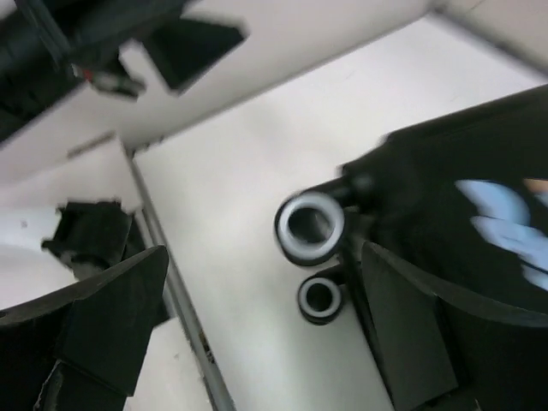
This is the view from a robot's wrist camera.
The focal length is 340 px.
Query: Relative to the gripper, is the caster wheel at (318, 294) on the left? Return JSON.
Result: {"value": false}
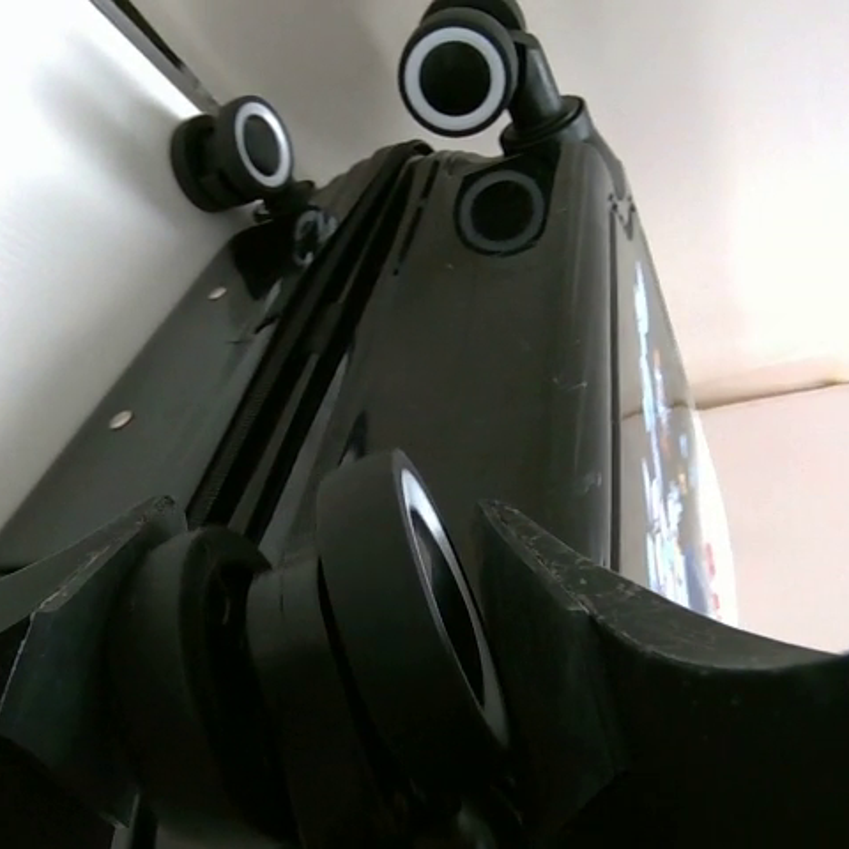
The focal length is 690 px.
Query: Relative to the gripper, is the caster wheel at (460, 57) on the left? Return JSON.
Result: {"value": false}
